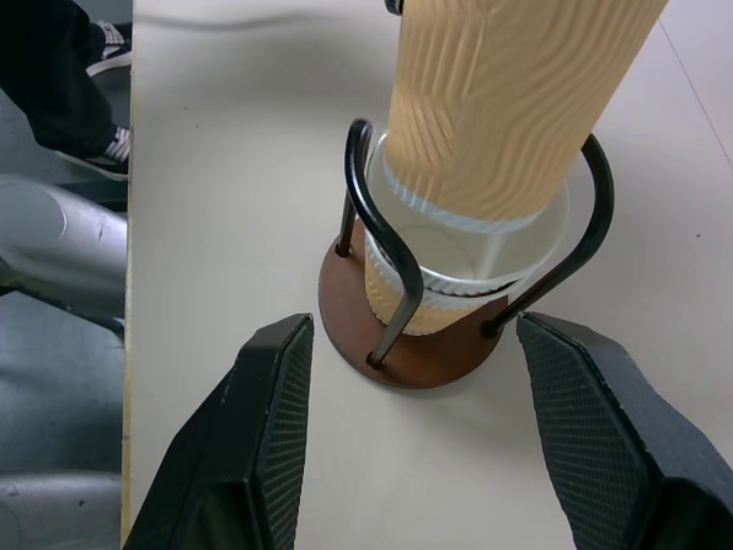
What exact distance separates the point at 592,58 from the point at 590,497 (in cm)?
8.5

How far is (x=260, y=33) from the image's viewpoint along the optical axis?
0.332 meters

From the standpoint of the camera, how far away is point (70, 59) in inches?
35.79

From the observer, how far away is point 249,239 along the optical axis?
28.0 centimetres

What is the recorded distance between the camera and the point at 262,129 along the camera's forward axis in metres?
0.306

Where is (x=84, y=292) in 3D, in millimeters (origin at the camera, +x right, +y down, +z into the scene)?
(-254, 16, 435)

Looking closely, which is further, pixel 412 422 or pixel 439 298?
pixel 412 422

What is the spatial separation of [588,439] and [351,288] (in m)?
0.200

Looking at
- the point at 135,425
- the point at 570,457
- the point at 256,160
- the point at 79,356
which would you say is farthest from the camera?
the point at 79,356

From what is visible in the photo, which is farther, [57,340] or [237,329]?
[57,340]

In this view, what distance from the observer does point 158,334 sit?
255 mm

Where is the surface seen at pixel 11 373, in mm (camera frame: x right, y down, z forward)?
(-693, 192, 940)

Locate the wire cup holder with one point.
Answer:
(380, 223)

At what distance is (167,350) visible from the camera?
252 mm

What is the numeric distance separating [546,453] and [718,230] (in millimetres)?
306

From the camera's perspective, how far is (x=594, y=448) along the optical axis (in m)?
0.072

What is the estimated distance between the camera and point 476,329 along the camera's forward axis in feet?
0.873

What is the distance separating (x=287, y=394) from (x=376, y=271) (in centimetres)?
12.6
